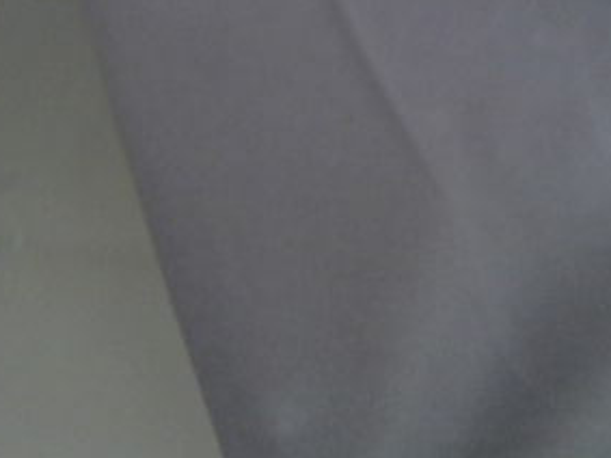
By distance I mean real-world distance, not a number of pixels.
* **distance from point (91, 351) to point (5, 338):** 3.3 centimetres
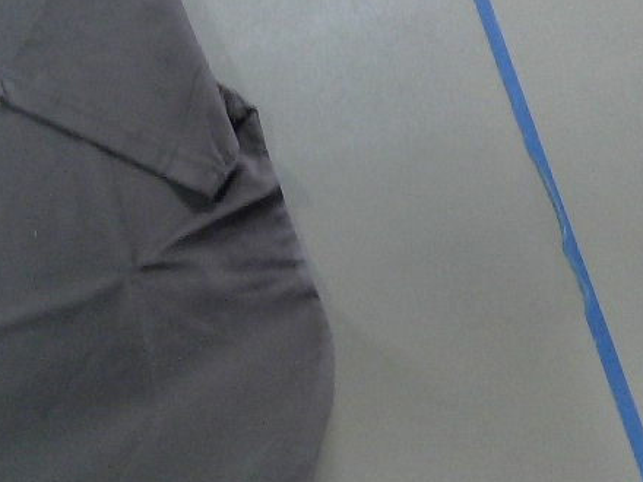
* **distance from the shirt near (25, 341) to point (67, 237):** 6.4 centimetres
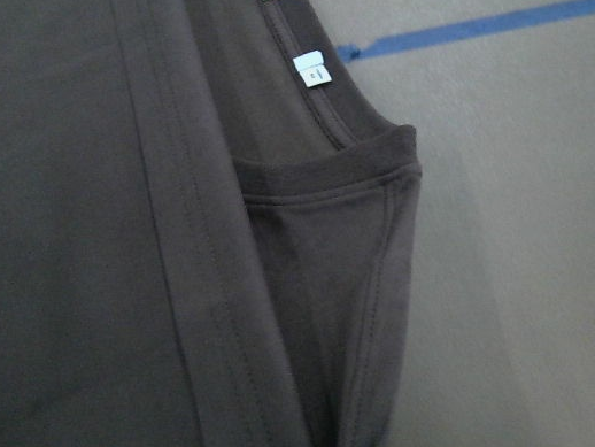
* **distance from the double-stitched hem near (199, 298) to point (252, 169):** 6.2 centimetres
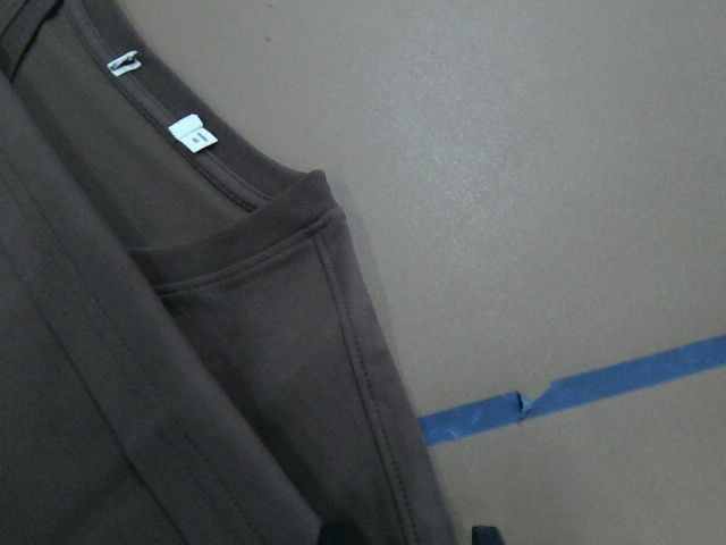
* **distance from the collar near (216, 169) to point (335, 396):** 10.6 centimetres
